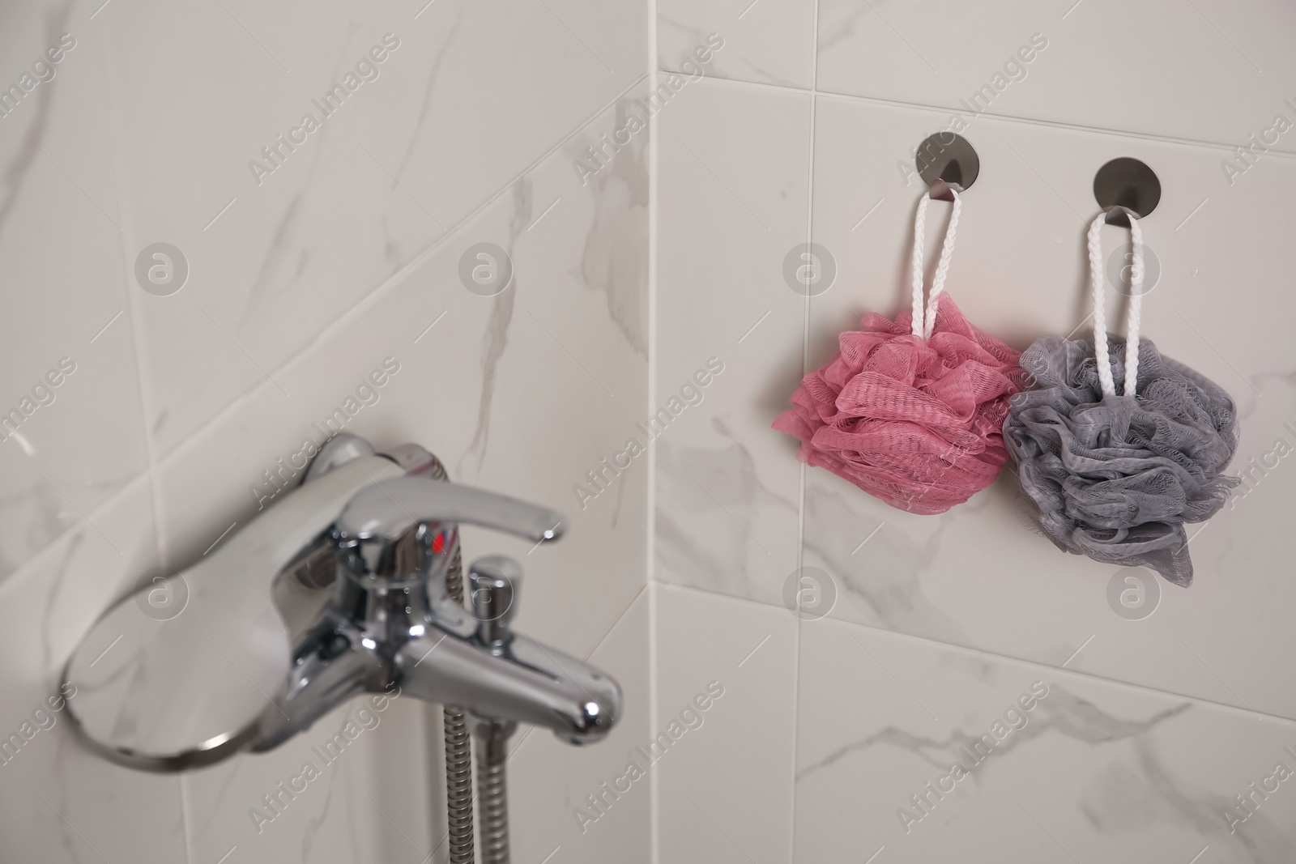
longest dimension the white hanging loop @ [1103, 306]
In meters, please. End to end, the white hanging loop @ [1103, 306] spans about 0.086 metres.
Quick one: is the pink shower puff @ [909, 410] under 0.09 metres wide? No
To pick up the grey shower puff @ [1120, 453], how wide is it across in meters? The breadth of the grey shower puff @ [1120, 453] is about 0.102 metres.
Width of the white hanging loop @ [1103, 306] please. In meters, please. The span of the white hanging loop @ [1103, 306] from edge to edge is 0.022 metres.
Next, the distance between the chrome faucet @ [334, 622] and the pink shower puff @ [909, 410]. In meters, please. The Euclidean distance from the chrome faucet @ [334, 622] to the pink shower puff @ [909, 410] measures 0.317 metres.
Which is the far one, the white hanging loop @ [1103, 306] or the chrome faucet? Out of the white hanging loop @ [1103, 306] and the chrome faucet, the one further from the camera is the white hanging loop.
